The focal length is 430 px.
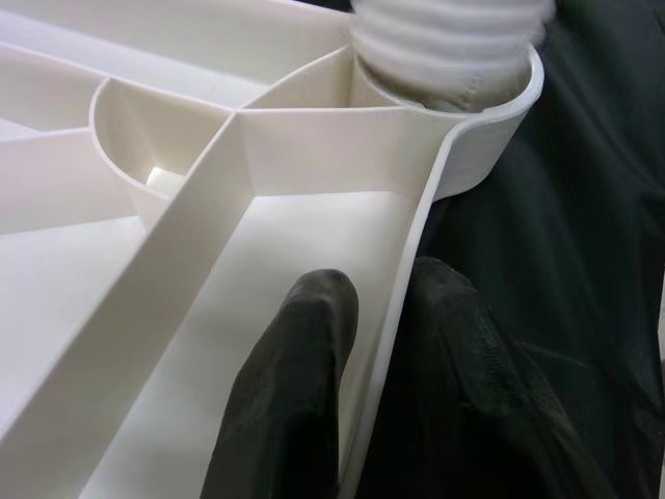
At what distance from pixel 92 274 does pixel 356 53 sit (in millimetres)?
111

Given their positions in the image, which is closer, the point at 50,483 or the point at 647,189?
the point at 50,483

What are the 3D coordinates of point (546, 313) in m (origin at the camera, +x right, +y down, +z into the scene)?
(0.063, 0.019, 0.128)

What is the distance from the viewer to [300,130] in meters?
0.13

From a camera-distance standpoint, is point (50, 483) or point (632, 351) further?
point (632, 351)

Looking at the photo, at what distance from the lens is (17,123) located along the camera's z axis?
165 millimetres

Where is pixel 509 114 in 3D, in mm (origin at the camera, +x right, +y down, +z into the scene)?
(49, -38, 119)

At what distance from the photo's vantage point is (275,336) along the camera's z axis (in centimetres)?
6.9

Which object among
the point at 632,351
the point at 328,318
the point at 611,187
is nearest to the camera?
the point at 328,318

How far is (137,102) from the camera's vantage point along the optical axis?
13.6 centimetres

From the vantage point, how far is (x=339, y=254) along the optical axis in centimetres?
13.8

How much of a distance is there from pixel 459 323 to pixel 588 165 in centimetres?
13.1

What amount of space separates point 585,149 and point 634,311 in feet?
0.23

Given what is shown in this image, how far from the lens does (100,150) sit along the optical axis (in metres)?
0.12

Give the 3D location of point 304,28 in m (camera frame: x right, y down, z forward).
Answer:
(-0.012, -0.086, 0.164)

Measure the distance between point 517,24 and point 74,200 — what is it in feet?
0.46

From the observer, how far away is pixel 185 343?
12.1 centimetres

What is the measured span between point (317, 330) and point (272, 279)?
0.225 feet

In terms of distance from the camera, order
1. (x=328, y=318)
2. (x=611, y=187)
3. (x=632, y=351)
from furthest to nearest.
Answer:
(x=611, y=187)
(x=632, y=351)
(x=328, y=318)

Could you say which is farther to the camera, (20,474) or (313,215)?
(313,215)

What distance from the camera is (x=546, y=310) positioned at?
0.13 meters

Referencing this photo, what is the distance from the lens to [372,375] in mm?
72
